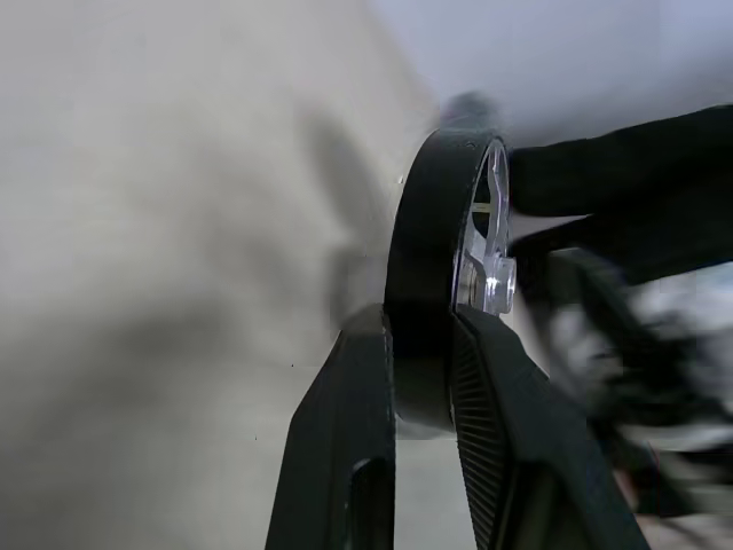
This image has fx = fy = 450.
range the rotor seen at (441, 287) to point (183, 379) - 66 mm.
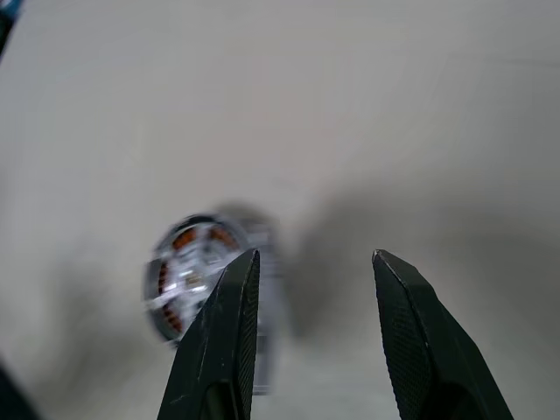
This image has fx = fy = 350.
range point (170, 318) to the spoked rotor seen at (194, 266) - 34 mm.
